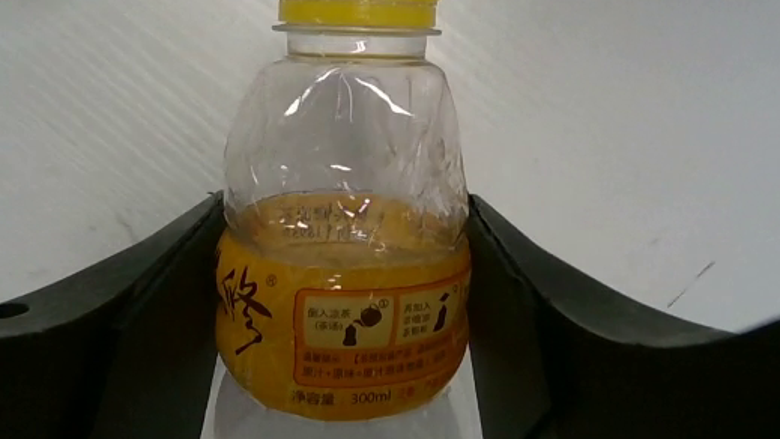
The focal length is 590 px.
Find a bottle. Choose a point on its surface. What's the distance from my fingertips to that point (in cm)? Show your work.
Where the fingertips would meet: pixel (348, 208), depth ≈ 14.9 cm
Bottle: pixel (344, 253), depth ≈ 10.5 cm
Forward = object depth − fingertip depth = 10.5 − 14.9 = -4.4 cm
Right of the fingertips ≈ 0.1 cm
Down from the fingertips ≈ 0.3 cm
Total distance = √(forward² + right² + down²) = √((-4.4)² + 0.1² + 0.3²) = 4.4 cm
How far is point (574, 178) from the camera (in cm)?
21.7
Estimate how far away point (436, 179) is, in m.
0.119
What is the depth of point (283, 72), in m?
0.119
